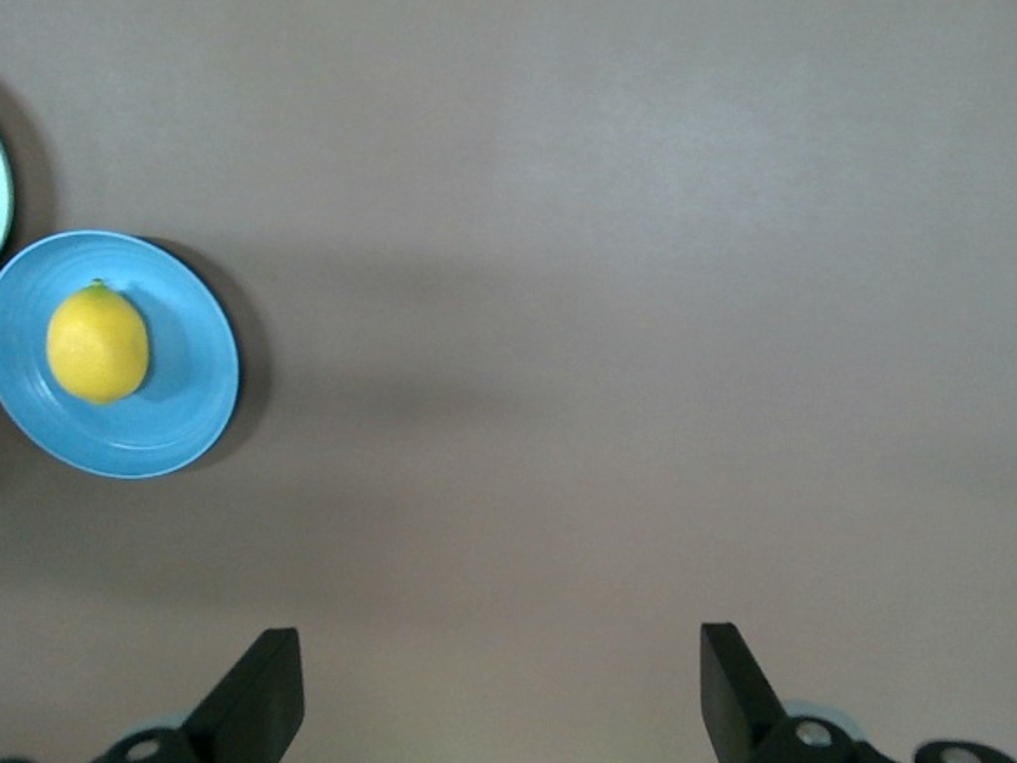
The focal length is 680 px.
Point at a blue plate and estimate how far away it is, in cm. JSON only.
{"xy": [151, 432], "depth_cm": 55.2}
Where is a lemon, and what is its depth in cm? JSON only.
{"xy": [97, 349], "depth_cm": 48.4}
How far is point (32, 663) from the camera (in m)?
0.62
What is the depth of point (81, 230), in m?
0.52
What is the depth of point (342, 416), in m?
0.56
